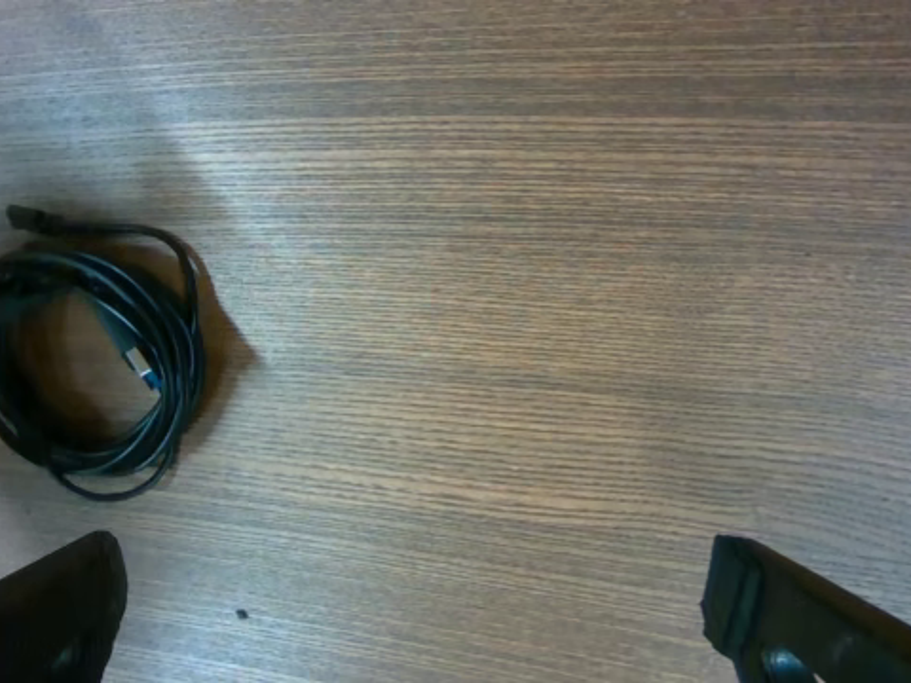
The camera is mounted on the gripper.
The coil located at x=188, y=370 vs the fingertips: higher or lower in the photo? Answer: higher
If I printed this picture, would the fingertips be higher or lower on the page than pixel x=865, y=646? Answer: higher
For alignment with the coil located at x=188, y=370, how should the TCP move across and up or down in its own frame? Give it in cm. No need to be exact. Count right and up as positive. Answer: [-10, -4]
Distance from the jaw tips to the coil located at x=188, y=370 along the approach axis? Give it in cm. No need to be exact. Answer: 15
